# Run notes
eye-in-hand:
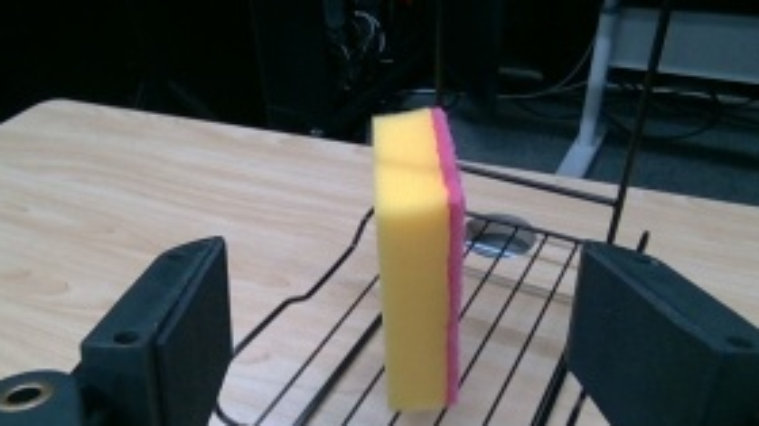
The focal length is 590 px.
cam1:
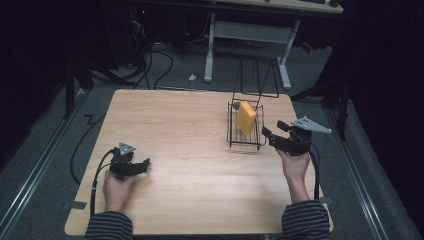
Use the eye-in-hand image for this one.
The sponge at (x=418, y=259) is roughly 2.8 cm across.
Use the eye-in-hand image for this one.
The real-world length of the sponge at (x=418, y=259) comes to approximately 12.4 cm.
